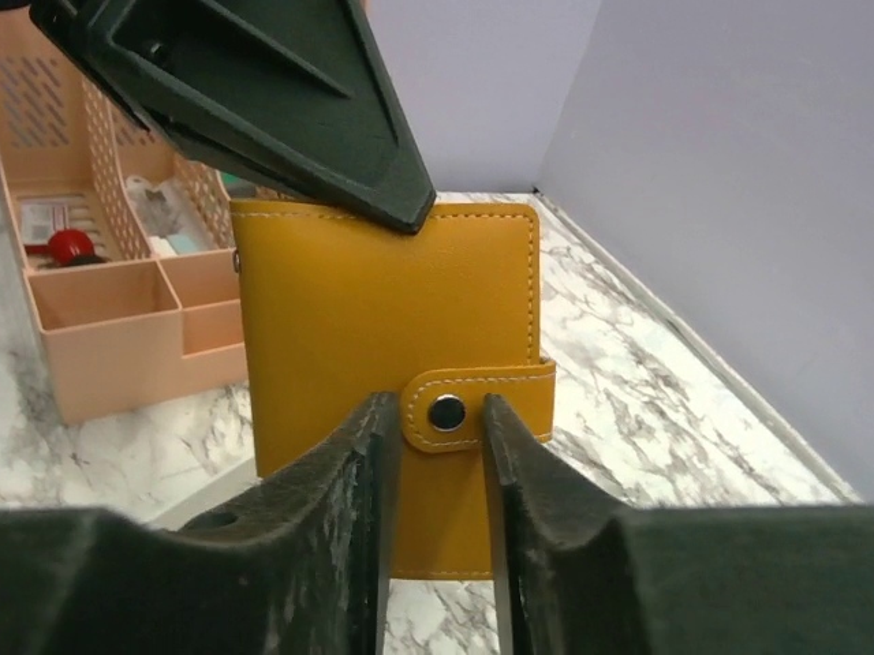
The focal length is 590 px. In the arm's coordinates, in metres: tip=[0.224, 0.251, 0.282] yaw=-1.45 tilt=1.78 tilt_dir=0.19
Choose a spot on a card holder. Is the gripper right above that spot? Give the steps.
Card holder: pixel (383, 310)
Going straight down, the gripper lands at: (439, 406)
Error right in the picture ≈ -0.020 m
Error up in the picture ≈ 0.009 m
Picture right, in the arm's axes = (cos(yaw), sin(yaw)) = (cos(-1.45), sin(-1.45)) = (0.121, -0.993)
Picture up, in the arm's axes = (-sin(yaw), cos(yaw)) = (0.993, 0.121)
Move = error right × picture right + error up × picture up = -0.020 × (0.121, -0.993) + 0.009 × (0.993, 0.121) = (0.007, 0.021) m
New position = tip + move = (0.224, 0.251) + (0.007, 0.021) = (0.231, 0.272) m
Length of the move = √(0.007² + 0.021²) = 0.022 m
Lined up (within 0.02 m)? 0.022 ≥ 0.02, so no
